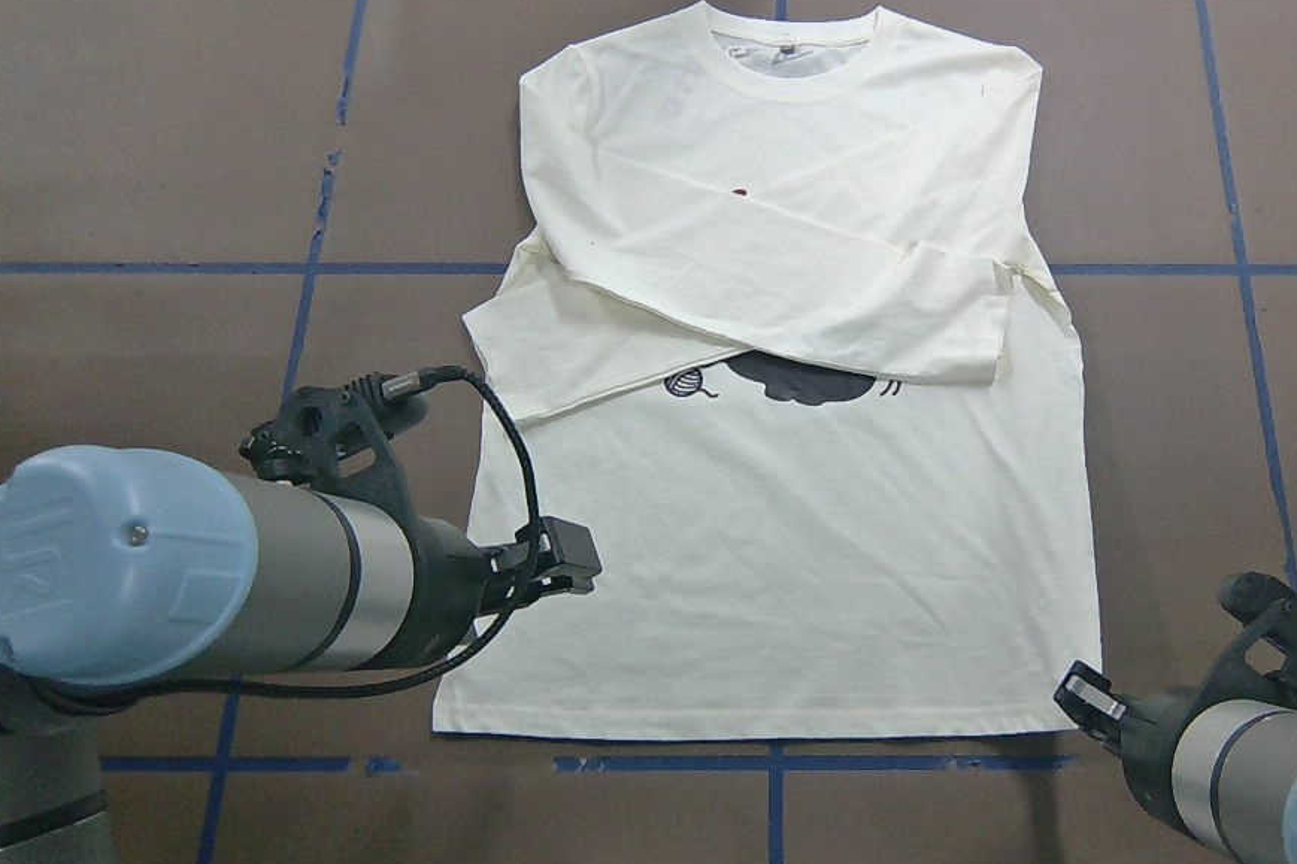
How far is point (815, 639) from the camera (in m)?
0.79
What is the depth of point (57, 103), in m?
0.94
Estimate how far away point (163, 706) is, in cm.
76.4
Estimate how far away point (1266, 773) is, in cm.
43.1
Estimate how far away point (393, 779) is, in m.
0.75
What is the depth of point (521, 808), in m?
0.74
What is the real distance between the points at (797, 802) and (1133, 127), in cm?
65.2
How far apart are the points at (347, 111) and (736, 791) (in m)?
0.68
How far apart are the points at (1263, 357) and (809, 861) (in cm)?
53.9
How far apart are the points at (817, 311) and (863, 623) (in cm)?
26.0
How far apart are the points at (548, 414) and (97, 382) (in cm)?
37.2
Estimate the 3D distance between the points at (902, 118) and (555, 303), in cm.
35.2
